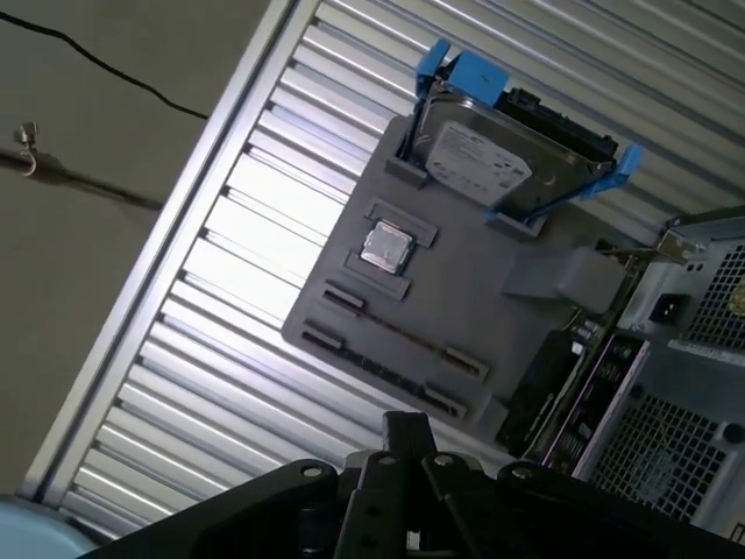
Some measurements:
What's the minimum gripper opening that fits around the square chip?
4 centimetres.

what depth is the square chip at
36 centimetres.

